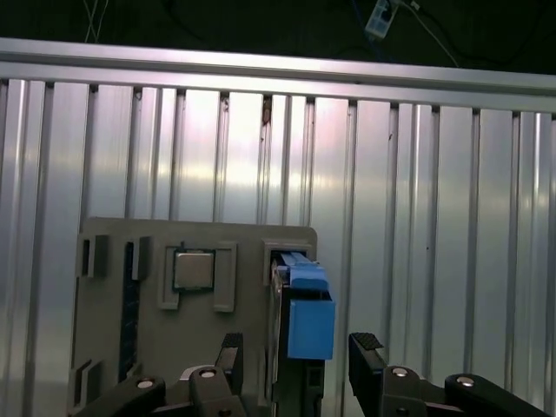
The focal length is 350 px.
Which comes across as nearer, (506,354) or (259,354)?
(259,354)

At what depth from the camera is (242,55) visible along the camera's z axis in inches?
12.59

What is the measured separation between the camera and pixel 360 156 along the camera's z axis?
323 mm

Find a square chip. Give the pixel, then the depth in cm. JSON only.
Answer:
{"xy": [193, 269], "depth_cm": 29.5}

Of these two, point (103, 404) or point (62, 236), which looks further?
point (62, 236)

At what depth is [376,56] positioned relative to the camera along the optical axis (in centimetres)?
118.2

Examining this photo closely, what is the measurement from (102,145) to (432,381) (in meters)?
0.375

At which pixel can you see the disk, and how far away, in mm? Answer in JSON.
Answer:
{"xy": [304, 321], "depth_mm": 155}

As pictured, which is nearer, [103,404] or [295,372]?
[103,404]

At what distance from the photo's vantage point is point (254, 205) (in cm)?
31.7

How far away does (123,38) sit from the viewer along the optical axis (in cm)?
114.3

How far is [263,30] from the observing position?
116.1 cm

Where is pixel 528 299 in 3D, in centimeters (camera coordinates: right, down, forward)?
(24.1, 8.3, 32.4)

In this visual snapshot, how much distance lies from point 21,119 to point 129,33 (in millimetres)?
1013

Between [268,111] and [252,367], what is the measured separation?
0.233m

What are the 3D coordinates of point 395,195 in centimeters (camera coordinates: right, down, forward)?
(11.3, -1.6, 32.5)

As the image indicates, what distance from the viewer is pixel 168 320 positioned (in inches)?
11.89

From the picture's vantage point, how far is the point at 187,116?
0.318 meters

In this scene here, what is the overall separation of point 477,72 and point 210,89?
255 mm
